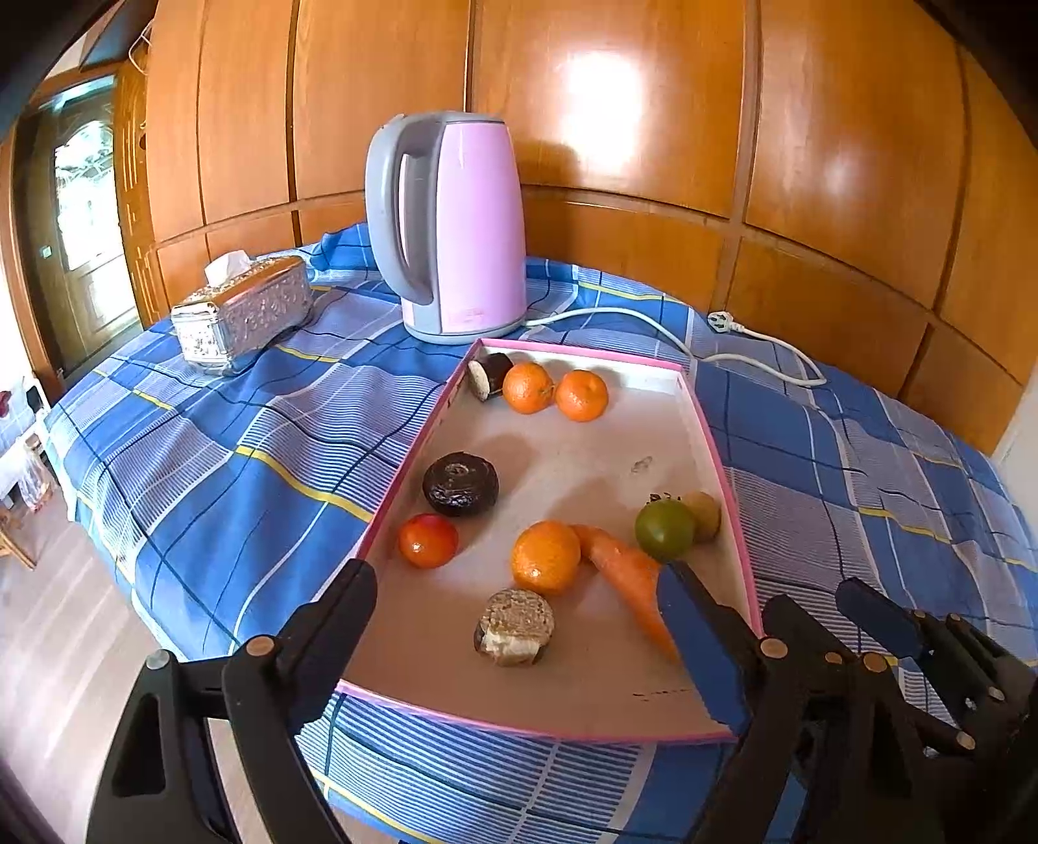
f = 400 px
Query: Give your best guess for how wide the dark wrinkled fruit at [459, 485] is.
Result: ~4.3 cm.
Query: Of the pink-rimmed tray and the green fruit at [665, 526], which sits deeper in the scene?
Result: The green fruit.
Query: At what distance from the camera does the carrot appear?
Result: ~17.9 cm.
